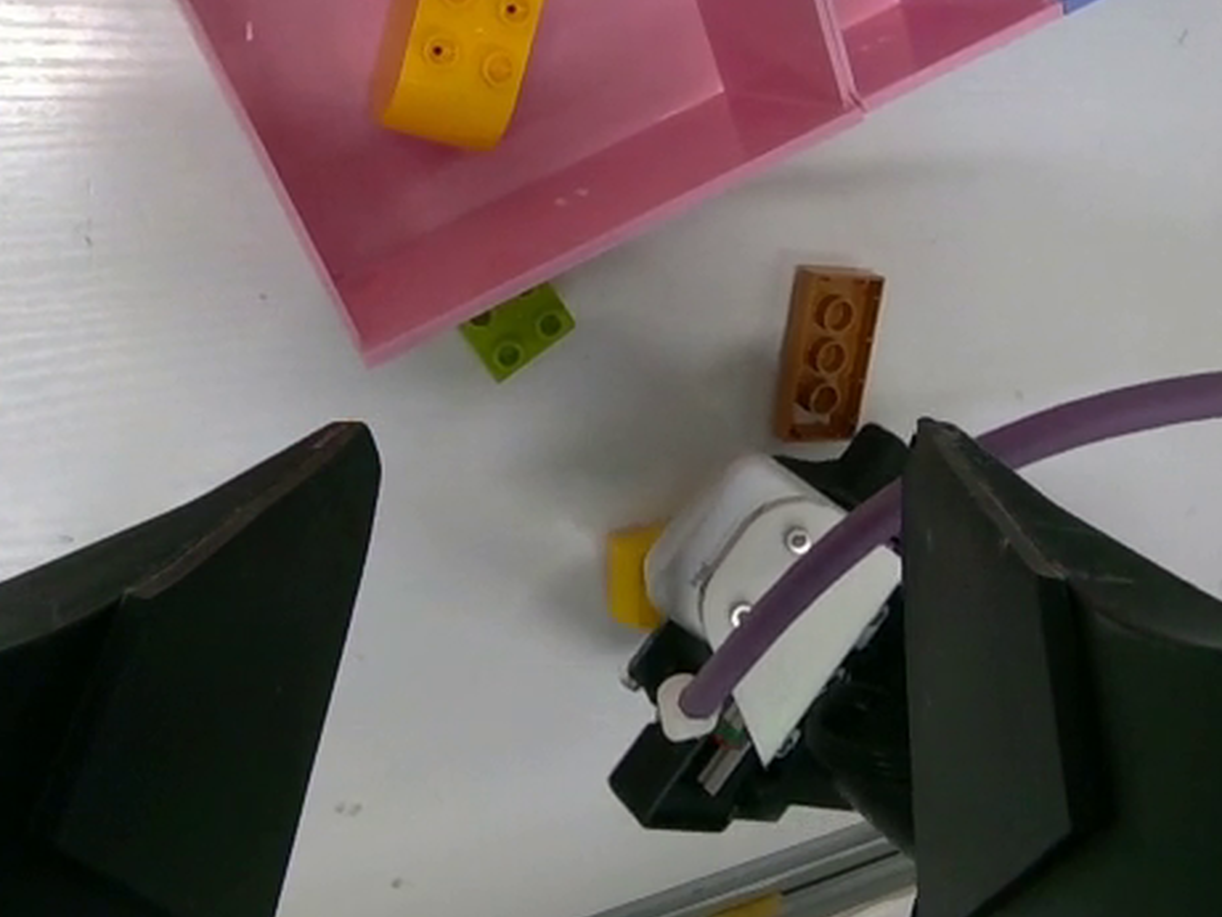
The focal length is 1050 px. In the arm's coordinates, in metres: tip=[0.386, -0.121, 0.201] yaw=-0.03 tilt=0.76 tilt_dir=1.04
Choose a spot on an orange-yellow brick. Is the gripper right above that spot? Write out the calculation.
Orange-yellow brick: pixel (467, 19)
Where the gripper would land: (403, 288)
Offset right in the image ≈ 0.021 m
Offset up in the image ≈ 0.068 m
Image right, in the arm's axes = (cos(yaw), sin(yaw)) = (cos(-0.03), sin(-0.03)) = (1.000, -0.030)
Image up, in the arm's axes = (-sin(yaw), cos(yaw)) = (0.030, 1.000)
Move = offset right × image right + offset up × image up = 0.021 × (1.000, -0.030) + 0.068 × (0.030, 1.000) = (0.023, 0.067) m
Goal = tip + move = (0.386, -0.121) + (0.023, 0.067) = (0.409, -0.054) m
Distance to move = √(0.023² + 0.067²) = 0.071 m
Lined up (within 0.02 m)? 0.071 ≥ 0.02, so no
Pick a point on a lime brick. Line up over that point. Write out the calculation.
Lime brick: pixel (520, 329)
Where the gripper would land: (403, 288)
Offset right in the image ≈ 0.042 m
Offset up in the image ≈ -0.023 m
Image right, in the arm's axes = (cos(yaw), sin(yaw)) = (cos(-0.03), sin(-0.03)) = (1.000, -0.030)
Image up, in the arm's axes = (-sin(yaw), cos(yaw)) = (0.030, 1.000)
Move = offset right × image right + offset up × image up = 0.042 × (1.000, -0.030) + (-0.023) × (0.030, 1.000) = (0.041, -0.024) m
Goal = tip + move = (0.386, -0.121) + (0.041, -0.024) = (0.427, -0.145) m
Distance to move = √(0.041² + (-0.024)²) = 0.048 m
Already lined up (within 0.02 m)? 0.048 ≥ 0.02, so no
